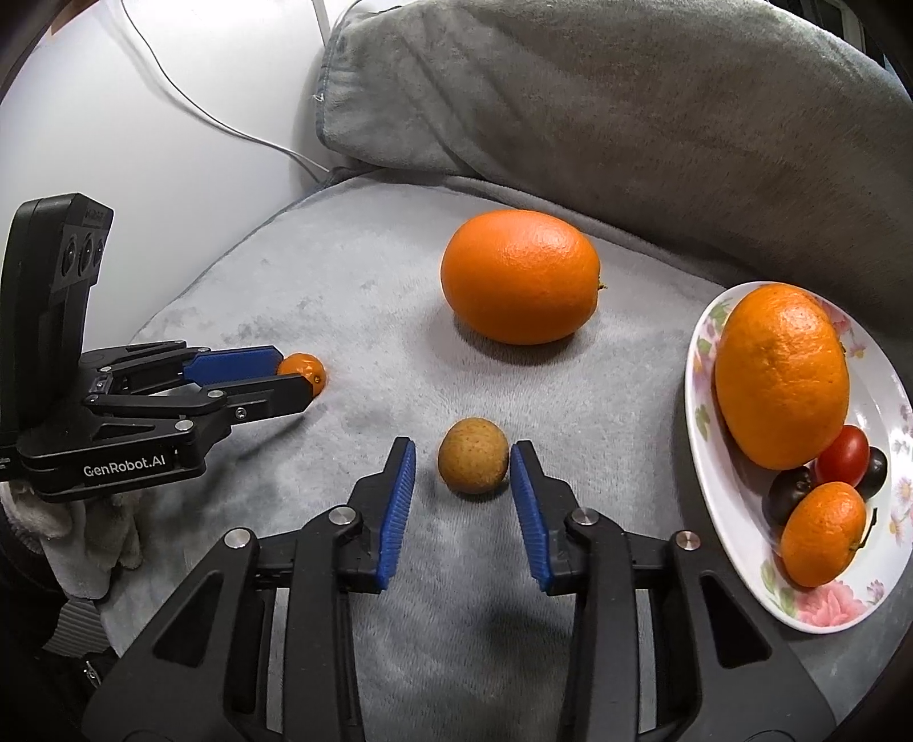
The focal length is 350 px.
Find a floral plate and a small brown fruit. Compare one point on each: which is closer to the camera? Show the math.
Floral plate: at (734, 485), depth: about 9.5 cm
Small brown fruit: at (473, 447), depth: about 12.0 cm
Depths: 9.5 < 12.0
Closer: floral plate
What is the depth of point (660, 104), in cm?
12.9
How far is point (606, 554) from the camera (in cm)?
6.2
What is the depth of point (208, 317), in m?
0.24
